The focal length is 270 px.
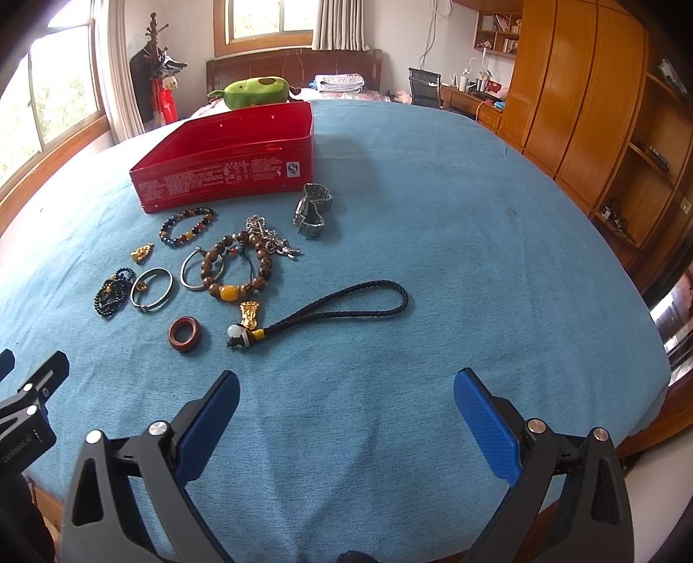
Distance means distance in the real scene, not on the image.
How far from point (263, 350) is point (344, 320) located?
0.209 feet

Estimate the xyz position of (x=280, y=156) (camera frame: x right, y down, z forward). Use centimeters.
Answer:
(-7.2, -15.5, 26.2)

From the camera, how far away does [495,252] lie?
0.851 feet

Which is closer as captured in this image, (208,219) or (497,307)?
(497,307)

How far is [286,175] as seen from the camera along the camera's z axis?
0.283 m

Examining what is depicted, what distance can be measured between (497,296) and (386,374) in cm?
13.5

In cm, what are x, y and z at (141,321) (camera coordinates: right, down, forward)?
(-18.0, 2.3, 18.3)

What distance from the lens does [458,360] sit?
182mm

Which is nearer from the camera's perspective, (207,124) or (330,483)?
(330,483)

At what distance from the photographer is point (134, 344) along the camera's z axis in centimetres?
17.0

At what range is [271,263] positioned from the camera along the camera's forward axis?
22.2cm

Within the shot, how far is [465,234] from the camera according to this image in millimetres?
273

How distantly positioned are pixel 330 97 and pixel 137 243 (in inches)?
89.49

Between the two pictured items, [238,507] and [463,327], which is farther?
[463,327]

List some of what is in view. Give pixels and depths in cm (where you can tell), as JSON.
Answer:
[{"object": "open red tin box", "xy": [225, 178], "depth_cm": 27.0}, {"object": "braided cord charm", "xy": [338, 305]}, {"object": "silver bangle", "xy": [152, 288]}, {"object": "brown ring", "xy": [185, 332]}, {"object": "brown bead bracelet", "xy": [237, 270]}, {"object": "multicolour bead bracelet", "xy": [187, 226]}]

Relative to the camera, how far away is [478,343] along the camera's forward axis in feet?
0.628

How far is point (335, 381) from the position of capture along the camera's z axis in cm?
17.0

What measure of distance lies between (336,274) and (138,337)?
0.603 ft
